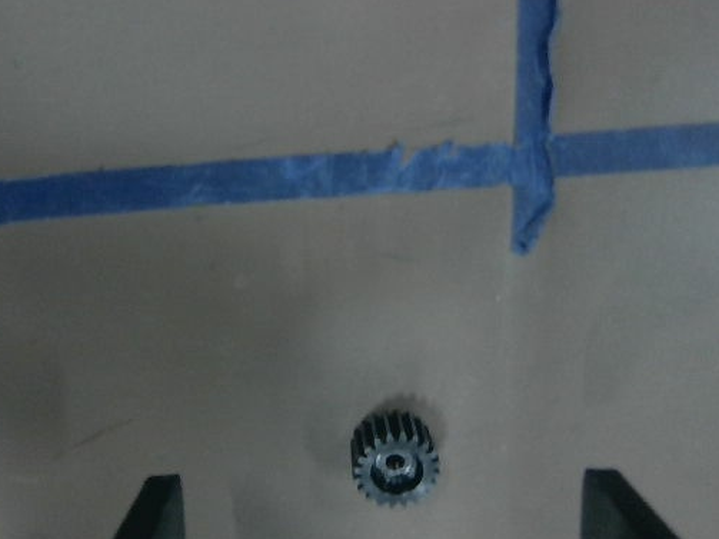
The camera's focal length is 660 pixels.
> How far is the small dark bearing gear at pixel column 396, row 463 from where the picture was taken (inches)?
6.8 in
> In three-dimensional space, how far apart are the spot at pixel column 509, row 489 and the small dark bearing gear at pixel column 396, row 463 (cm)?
3.5 cm
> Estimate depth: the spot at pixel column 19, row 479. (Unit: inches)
6.7 in
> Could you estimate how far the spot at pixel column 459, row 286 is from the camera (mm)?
162 mm
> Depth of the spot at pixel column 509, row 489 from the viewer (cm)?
18.4 cm
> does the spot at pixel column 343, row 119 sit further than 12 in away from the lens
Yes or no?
No
